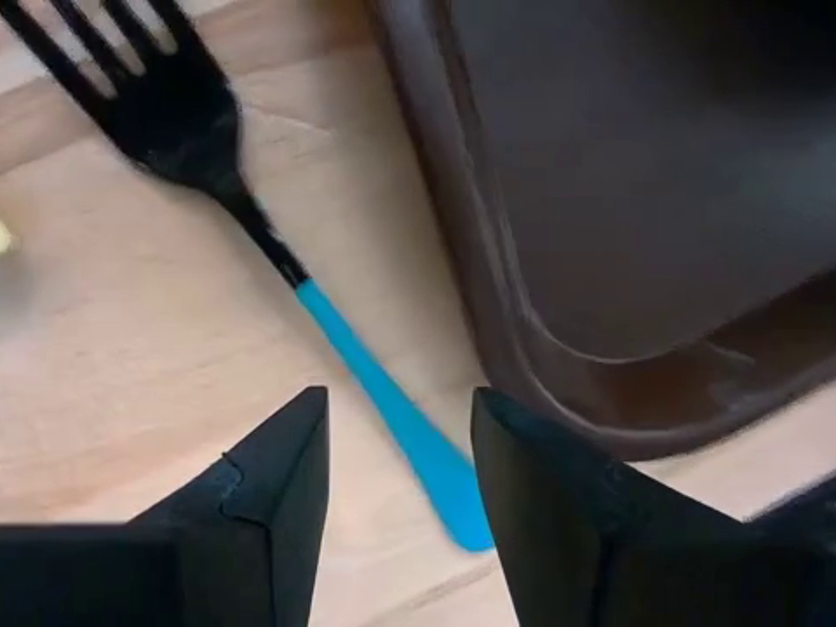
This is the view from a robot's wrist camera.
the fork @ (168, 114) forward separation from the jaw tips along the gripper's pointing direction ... 2.2 cm
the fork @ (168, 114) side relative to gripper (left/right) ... left
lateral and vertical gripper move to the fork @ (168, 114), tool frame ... 4.7 cm to the left, 5.5 cm up
